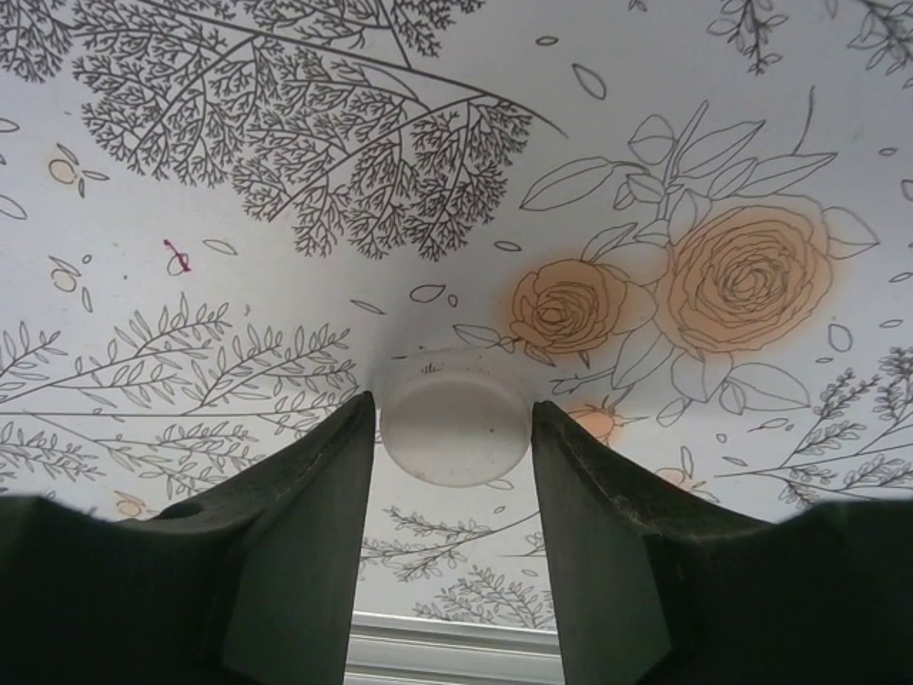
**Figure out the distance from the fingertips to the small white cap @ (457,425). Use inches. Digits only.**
0.2

